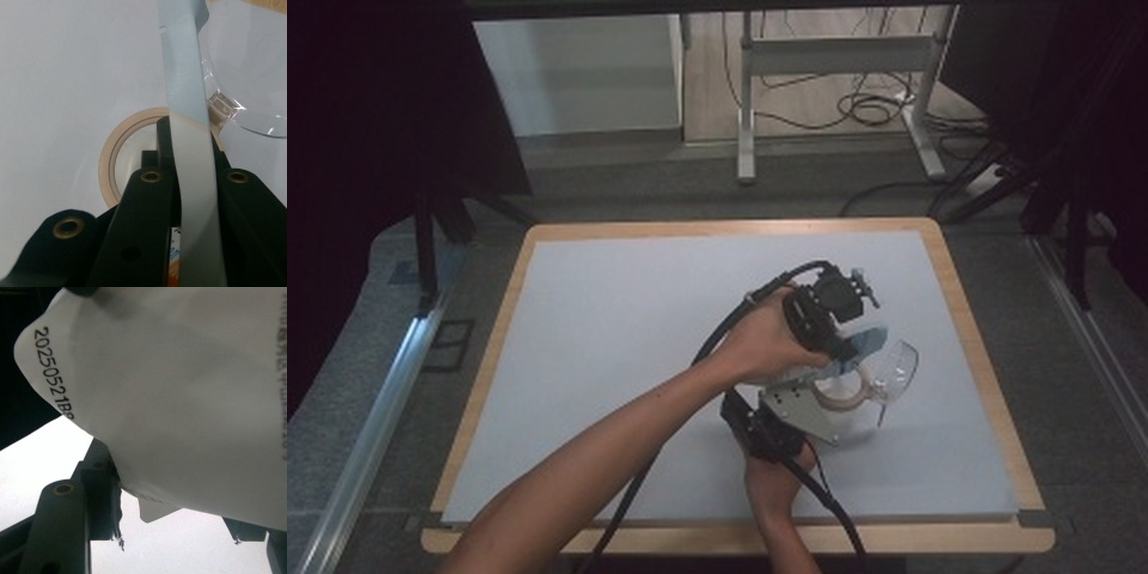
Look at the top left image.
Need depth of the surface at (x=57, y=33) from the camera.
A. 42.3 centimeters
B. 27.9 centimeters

B.

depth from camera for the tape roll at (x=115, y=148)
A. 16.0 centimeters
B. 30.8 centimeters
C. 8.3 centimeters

A.

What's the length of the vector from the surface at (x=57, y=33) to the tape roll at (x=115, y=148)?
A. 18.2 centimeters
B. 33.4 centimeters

A.

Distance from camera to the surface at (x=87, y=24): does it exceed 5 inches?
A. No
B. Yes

B.

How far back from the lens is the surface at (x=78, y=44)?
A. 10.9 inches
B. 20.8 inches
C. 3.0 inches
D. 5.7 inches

A.

